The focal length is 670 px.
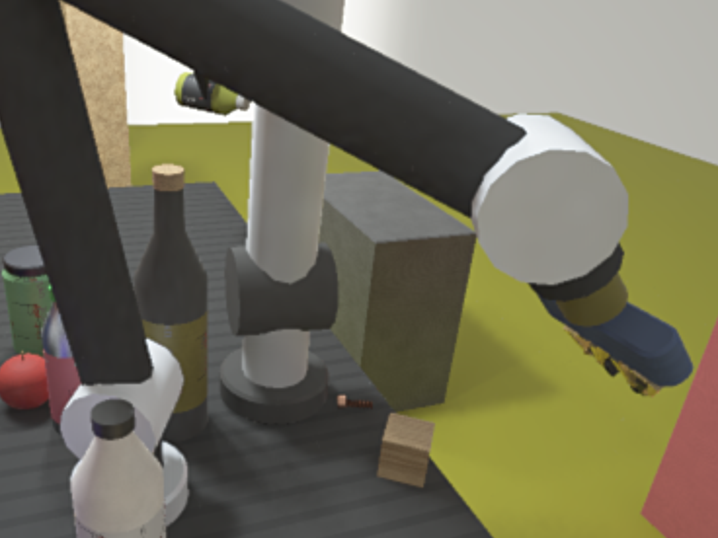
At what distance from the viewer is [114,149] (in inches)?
93.21

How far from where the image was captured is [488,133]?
41.4cm

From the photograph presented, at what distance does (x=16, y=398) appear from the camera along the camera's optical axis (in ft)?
2.319

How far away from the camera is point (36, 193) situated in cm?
47.2

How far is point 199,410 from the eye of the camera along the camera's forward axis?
2.377 ft

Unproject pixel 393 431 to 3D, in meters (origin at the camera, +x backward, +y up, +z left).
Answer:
(-0.706, -0.172, -0.035)

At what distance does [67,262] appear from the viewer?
0.494 m

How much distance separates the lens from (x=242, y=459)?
0.708 metres

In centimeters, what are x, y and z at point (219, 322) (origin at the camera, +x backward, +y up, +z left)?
(-96.4, -8.0, 20.5)

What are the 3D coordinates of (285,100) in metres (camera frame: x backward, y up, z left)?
(-0.415, 0.105, 0.046)

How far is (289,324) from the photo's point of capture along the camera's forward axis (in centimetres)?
73.4

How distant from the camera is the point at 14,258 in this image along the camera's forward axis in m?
0.790
